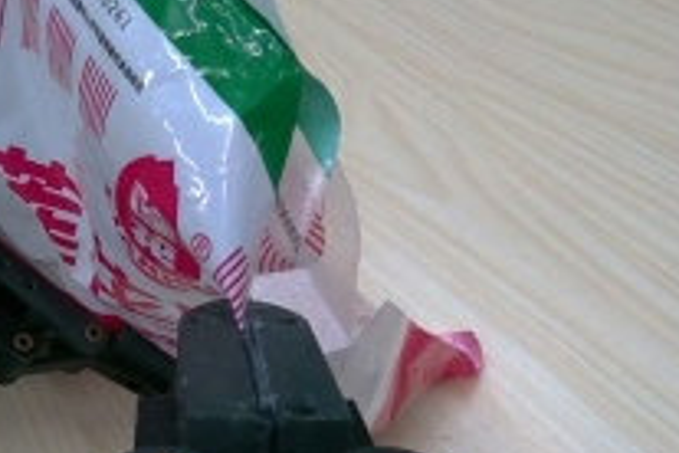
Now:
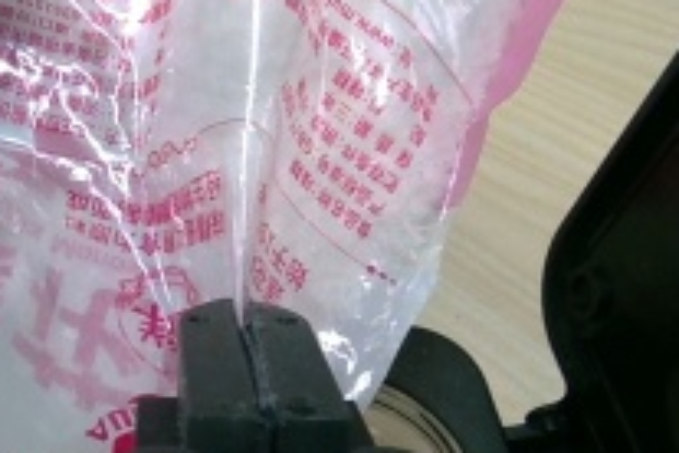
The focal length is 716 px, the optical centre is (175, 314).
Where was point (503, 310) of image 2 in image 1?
out of view
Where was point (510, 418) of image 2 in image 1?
out of view
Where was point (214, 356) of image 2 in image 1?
on the gripper
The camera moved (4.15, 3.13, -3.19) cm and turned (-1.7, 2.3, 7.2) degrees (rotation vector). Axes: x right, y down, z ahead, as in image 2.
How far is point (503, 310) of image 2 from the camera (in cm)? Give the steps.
Match in image 1: out of view, so can't triangulate
Depth by eye ~ 24.4 cm
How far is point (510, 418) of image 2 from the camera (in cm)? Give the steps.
Match in image 1: out of view, so can't triangulate
Depth by eye ~ 22.4 cm
